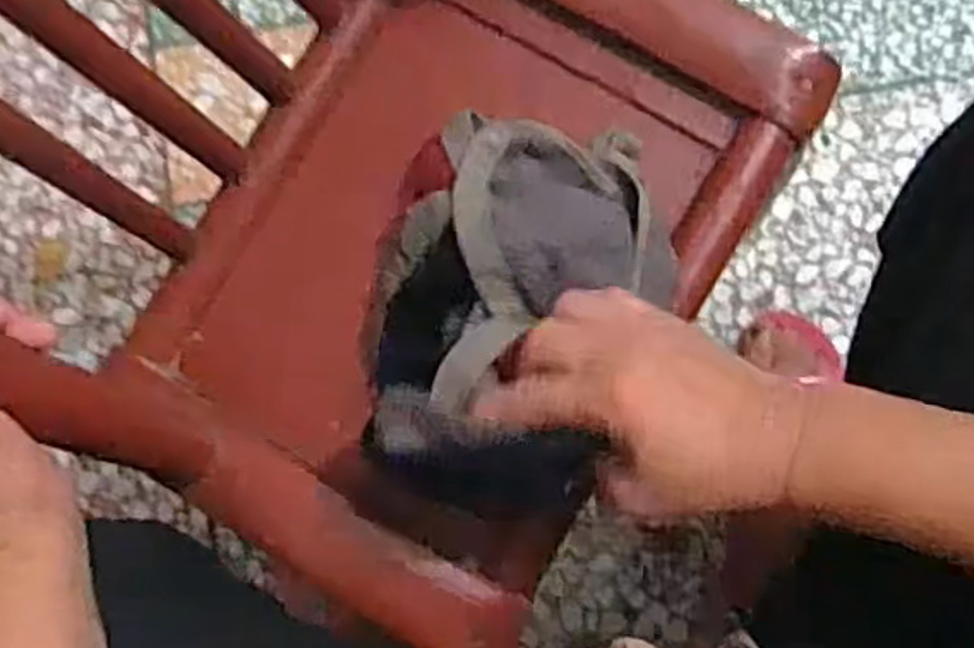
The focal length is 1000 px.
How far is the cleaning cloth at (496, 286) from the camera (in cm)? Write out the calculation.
Opposite edges: (517, 119), (517, 518)
True size ≈ 19.0 cm
Size in the image = 518 - 119 = 399 px
Depth = focal length × true size / size in the image = 1000 × 19.0 / 399 = 47.6 cm
